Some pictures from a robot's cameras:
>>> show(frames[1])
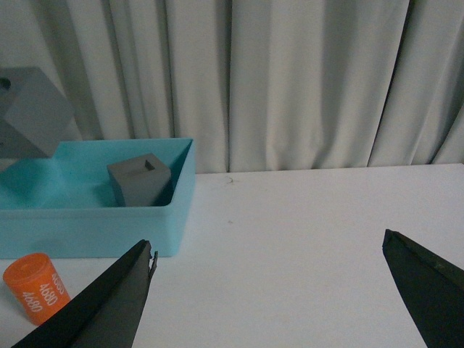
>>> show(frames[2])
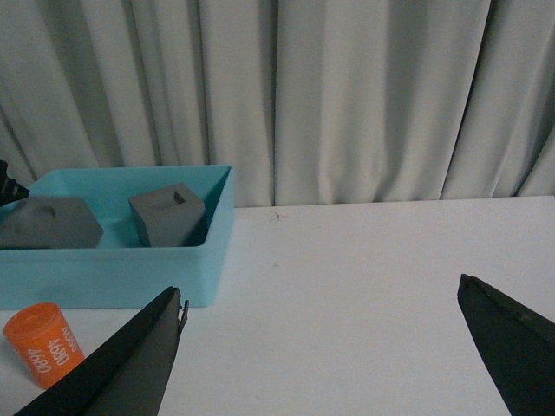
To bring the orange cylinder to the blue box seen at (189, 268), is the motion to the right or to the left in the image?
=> right
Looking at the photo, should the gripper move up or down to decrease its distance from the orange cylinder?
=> down
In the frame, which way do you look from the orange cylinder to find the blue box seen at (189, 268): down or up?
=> up
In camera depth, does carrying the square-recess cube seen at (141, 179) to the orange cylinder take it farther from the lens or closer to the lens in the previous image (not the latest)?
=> closer
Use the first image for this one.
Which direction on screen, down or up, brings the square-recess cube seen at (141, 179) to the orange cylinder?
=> down
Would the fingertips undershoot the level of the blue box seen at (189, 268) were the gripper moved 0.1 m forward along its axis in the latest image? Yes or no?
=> yes
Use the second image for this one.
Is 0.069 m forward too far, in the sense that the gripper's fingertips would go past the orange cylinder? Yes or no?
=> no
